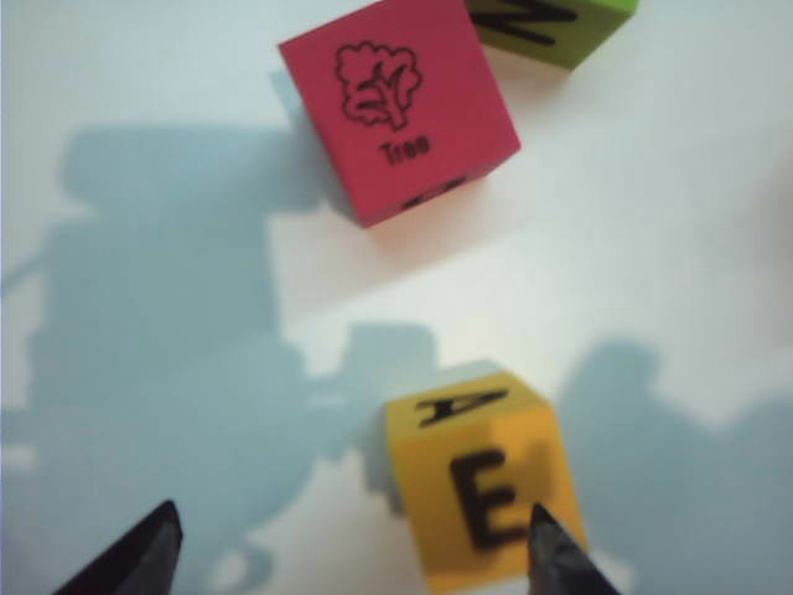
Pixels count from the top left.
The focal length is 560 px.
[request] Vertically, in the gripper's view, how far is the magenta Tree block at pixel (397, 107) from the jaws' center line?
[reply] 0.051 m up in the tool frame.
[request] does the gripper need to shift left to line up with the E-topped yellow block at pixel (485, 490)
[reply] No.
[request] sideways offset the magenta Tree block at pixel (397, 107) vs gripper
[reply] My estimate is 0.006 m to the right.
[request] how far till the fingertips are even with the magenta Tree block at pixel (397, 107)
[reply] About 0.093 m.
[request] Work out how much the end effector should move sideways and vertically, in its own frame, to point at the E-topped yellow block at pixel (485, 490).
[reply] Shift 0.032 m to the right and 0.051 m down.
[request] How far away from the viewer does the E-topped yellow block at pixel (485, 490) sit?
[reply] Estimated at 0.166 m.
